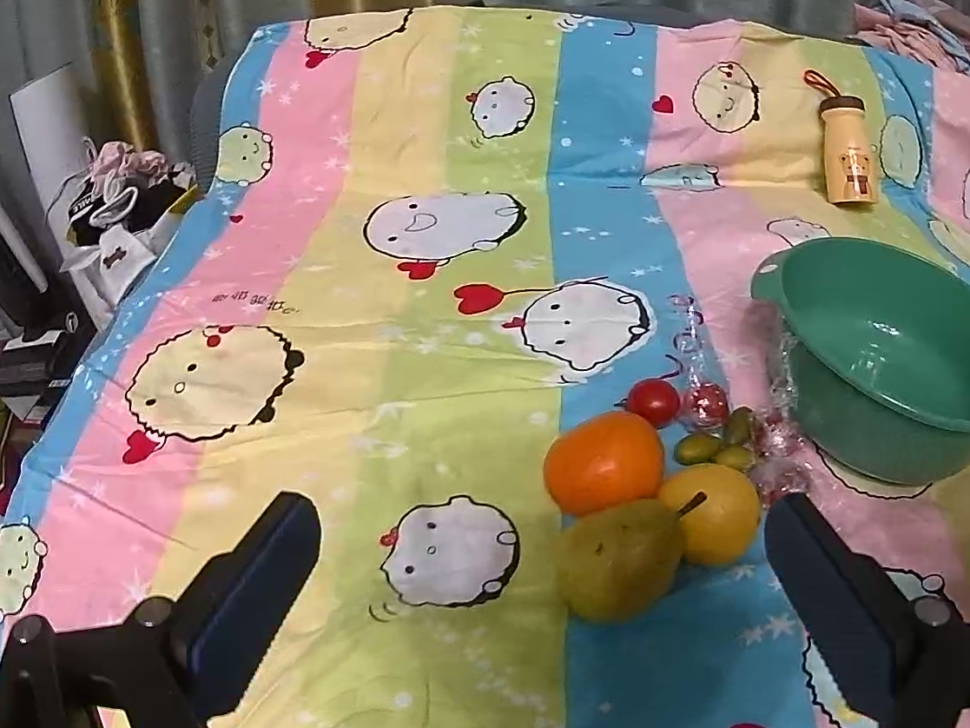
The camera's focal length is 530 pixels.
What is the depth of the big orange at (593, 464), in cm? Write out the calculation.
True size ≈ 6.4 cm
Edge pixels: (544, 477), (663, 446)
Size in the image = √((663 − 544)² + (477 − 446)²) = 123 px
Distance from the camera = focal length × true size / size in the image = 530 × 6.4 / 123 = 27.6 cm
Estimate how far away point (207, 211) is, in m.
0.520
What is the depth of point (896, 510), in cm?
27.0
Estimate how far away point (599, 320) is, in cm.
41.5
